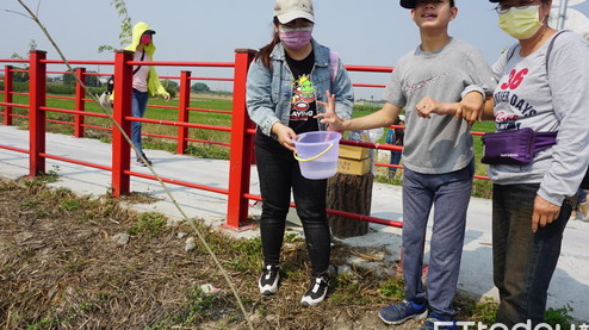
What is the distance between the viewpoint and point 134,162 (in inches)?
229

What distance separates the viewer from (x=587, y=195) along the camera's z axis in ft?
15.0

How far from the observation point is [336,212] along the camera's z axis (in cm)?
293

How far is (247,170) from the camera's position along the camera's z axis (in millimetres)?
3327

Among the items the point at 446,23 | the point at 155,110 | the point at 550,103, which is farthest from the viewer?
the point at 155,110

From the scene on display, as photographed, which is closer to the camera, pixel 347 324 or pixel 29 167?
pixel 347 324

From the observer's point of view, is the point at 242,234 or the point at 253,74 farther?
the point at 242,234

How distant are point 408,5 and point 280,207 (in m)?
1.24

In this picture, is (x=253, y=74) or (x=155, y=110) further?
(x=155, y=110)

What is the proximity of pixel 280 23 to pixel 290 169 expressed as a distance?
0.78m

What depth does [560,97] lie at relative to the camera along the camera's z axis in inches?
61.6

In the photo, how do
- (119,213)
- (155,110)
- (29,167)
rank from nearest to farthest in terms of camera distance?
(119,213) → (29,167) → (155,110)

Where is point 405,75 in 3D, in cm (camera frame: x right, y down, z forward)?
(52, -42, 214)

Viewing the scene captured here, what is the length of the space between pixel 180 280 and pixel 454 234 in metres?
1.58

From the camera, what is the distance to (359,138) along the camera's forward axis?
319 centimetres

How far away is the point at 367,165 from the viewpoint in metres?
3.31

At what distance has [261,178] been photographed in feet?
8.43

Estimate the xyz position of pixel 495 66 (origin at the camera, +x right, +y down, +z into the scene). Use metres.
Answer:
(0.87, -0.43, 1.98)

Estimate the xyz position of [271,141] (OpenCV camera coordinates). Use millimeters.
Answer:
(-126, -130, 2468)

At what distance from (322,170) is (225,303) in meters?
0.95

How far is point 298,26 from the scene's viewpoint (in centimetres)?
222

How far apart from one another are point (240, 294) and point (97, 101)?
147 cm

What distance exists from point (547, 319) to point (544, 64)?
4.36 feet
